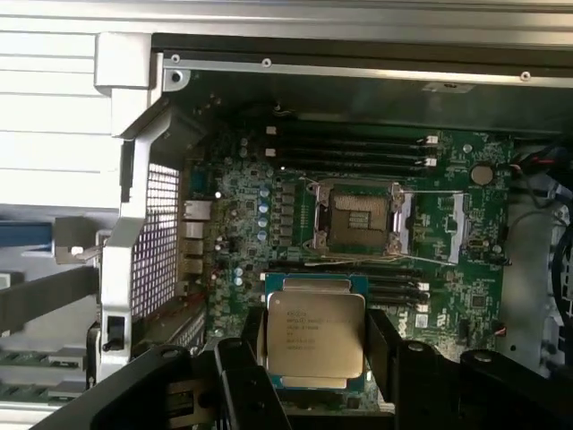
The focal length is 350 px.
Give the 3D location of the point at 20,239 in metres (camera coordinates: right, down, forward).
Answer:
(-0.227, 0.017, 0.297)

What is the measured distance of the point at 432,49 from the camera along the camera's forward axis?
18.7 cm

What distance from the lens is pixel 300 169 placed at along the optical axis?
0.34m

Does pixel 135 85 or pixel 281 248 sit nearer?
pixel 135 85

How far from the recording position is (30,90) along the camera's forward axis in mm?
369

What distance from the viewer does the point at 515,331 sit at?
0.34m

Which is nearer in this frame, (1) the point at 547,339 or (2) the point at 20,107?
(1) the point at 547,339

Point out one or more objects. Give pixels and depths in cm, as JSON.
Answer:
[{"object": "cpu", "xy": [315, 336], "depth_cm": 13.9}]

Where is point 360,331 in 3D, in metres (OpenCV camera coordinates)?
(0.029, 0.044, 0.138)

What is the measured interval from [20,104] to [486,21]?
1.605 ft

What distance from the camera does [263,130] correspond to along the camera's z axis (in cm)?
34.3

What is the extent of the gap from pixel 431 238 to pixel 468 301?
2.86 inches

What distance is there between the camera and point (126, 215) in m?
0.21

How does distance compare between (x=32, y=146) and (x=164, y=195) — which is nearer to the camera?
(x=164, y=195)

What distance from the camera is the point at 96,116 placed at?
366 millimetres

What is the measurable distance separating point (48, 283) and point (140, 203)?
16.1 cm

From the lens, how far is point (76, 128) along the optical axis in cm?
36.8

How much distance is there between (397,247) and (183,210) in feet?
0.67
